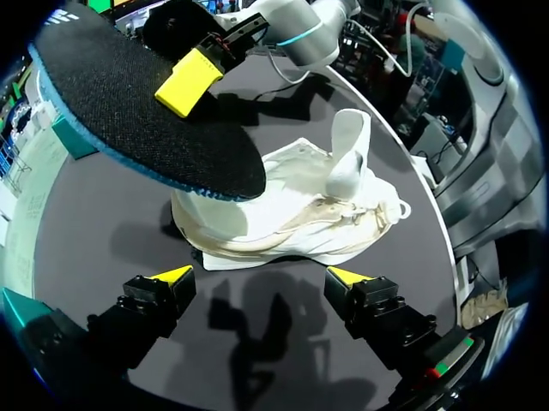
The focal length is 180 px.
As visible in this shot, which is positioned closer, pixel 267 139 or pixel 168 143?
pixel 168 143

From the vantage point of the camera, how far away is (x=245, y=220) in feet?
0.512

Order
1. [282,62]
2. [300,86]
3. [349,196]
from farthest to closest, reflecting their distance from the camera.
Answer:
[282,62] → [300,86] → [349,196]

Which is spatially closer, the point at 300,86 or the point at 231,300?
the point at 231,300

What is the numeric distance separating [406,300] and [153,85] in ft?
1.201

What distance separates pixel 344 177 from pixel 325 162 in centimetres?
6.7

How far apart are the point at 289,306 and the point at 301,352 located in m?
0.064

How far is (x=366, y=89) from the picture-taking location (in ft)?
6.786

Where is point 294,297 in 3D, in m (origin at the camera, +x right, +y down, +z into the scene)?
(0.031, 0.110, 0.195)

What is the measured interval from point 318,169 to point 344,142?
4.8 centimetres

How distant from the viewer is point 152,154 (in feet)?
0.179

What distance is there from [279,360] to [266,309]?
0.228 ft

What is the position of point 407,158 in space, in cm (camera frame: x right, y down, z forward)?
(36.0, -12.0, 35.7)

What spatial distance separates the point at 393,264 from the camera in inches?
8.73

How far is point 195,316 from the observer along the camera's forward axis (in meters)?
0.172

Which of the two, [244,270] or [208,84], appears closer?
[208,84]

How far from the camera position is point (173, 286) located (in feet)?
0.235

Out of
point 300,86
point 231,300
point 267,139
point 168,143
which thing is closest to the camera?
point 168,143

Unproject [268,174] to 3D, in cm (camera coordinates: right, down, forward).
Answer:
(0.0, -3.1, 18.2)

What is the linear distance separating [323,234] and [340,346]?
0.512 ft

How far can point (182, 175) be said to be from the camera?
0.065 m

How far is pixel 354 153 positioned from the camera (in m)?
0.098

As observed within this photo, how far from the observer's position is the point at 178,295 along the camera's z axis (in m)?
0.075
